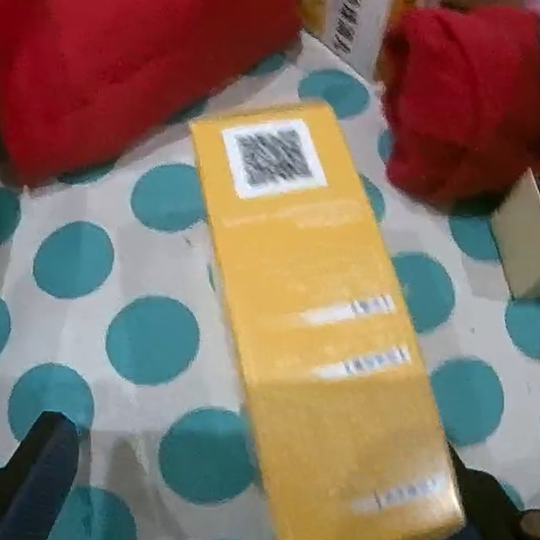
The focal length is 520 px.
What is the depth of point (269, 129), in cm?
9.8
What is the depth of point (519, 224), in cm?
12.6
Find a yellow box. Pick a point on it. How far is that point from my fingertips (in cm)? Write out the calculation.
Where the fingertips would meet: pixel (233, 410), depth ≈ 13.1 cm
Yellow box: pixel (348, 437), depth ≈ 7.4 cm
Ahead = object depth - fingertip depth = 7.4 - 13.1 = -5.7 cm
Right of the fingertips ≈ 1.7 cm
Down from the fingertips ≈ -1.0 cm
Distance = √(ahead² + right² + down²) = √((-5.7)² + 1.7² + (-1.0)²) = 6.0 cm
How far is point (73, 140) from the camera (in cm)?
14.2
